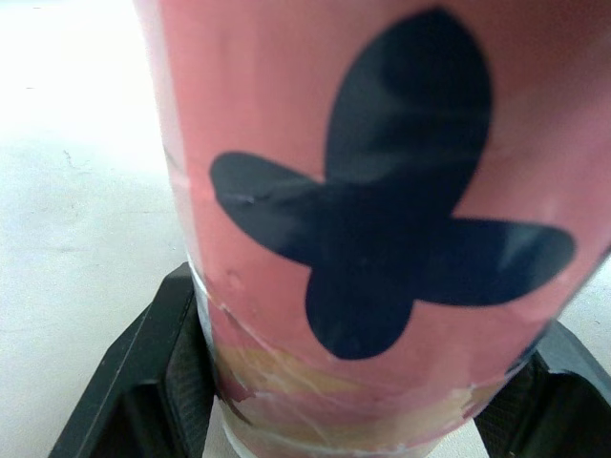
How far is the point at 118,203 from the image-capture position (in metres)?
0.146

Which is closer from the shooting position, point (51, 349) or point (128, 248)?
point (51, 349)

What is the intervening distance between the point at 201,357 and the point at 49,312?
0.233ft

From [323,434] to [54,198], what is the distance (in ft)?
0.462

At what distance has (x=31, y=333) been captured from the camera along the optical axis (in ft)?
0.348

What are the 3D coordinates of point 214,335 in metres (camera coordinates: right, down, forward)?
(-0.015, 0.017, 0.062)

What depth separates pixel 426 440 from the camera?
0.213ft

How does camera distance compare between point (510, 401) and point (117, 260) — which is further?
point (117, 260)

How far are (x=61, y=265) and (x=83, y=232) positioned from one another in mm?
16

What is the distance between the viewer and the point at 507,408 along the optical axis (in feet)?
0.217

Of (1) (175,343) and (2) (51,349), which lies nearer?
(1) (175,343)

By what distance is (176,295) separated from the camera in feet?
0.226

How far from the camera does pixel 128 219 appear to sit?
5.49 inches

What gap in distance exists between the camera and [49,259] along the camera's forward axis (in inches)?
4.92

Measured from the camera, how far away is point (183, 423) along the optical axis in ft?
0.203

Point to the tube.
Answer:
(364, 191)

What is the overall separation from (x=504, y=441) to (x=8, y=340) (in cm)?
12.6

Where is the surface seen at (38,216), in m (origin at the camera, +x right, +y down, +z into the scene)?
(-0.101, -0.005, 0.139)
